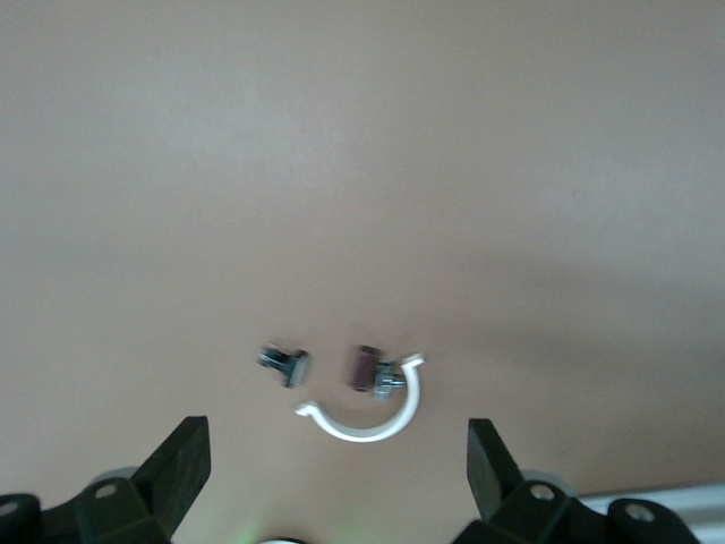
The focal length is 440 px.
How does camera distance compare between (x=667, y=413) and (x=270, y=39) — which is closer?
(x=270, y=39)

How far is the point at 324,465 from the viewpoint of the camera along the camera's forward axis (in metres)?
0.684

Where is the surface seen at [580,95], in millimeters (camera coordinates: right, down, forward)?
(276, -233, 561)

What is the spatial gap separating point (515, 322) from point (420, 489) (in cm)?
30.2

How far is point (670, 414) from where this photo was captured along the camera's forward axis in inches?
25.11

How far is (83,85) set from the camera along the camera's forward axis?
0.593m

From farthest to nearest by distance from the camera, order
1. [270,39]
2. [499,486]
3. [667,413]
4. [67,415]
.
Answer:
1. [67,415]
2. [667,413]
3. [270,39]
4. [499,486]

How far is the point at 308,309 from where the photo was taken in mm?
638

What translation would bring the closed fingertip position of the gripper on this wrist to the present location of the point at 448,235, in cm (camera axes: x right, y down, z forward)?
(12.3, -12.0, 44.1)

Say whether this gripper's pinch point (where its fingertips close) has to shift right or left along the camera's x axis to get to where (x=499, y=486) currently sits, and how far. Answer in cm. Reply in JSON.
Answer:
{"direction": "right", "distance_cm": 4.6}

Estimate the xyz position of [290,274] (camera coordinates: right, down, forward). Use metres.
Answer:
(-0.108, -0.003, 0.629)

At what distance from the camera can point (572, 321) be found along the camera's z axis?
619mm

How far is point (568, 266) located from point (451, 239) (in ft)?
0.544

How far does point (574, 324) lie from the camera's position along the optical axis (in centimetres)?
62.0

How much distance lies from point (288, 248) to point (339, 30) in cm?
29.4

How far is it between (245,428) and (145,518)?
0.633 metres

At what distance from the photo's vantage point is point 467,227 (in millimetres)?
602

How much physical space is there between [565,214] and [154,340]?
62.0 cm

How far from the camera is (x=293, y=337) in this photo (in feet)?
2.121

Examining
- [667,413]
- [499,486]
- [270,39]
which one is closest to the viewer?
[499,486]

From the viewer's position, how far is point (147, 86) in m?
0.589

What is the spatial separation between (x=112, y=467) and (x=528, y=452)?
0.660 m

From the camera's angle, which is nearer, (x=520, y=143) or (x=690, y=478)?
(x=520, y=143)

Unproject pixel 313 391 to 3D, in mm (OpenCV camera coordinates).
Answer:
(-80, 173, 662)

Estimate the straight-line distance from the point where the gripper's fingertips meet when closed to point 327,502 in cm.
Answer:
61.2

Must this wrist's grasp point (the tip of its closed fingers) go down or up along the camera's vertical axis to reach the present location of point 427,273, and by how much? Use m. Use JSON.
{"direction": "up", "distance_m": 0.067}
